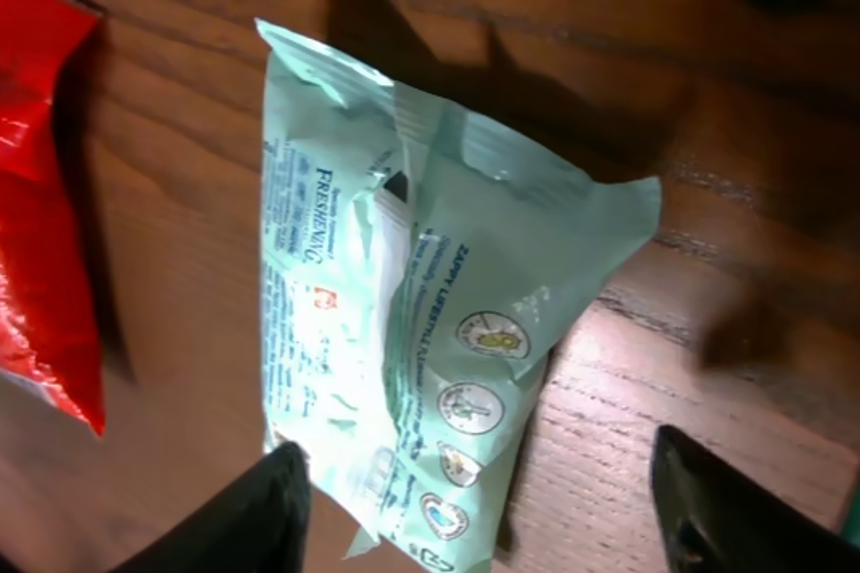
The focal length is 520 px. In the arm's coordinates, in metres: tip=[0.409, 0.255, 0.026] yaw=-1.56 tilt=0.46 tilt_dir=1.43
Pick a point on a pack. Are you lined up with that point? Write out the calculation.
Pack: pixel (425, 324)
Spot straight below the gripper: (487, 449)
Gap right in the picture ≈ -0.010 m
Gap up in the picture ≈ 0.028 m
Picture right, in the arm's axes = (cos(yaw), sin(yaw)) = (cos(-1.56), sin(-1.56)) = (0.011, -1.000)
Picture up, in the arm's axes = (-sin(yaw), cos(yaw)) = (1.000, 0.011)
Move = gap right · picture right + gap up · picture up = -0.010 · (0.011, -1.000) + 0.028 · (1.000, 0.011) = (0.028, 0.010) m
Goal = tip + move = (0.409, 0.255) + (0.028, 0.010) = (0.437, 0.265) m
Distance to move = √(0.028² + 0.010²) = 0.030 m
Lined up (within 0.02 m)? 0.030 ≥ 0.02, so no
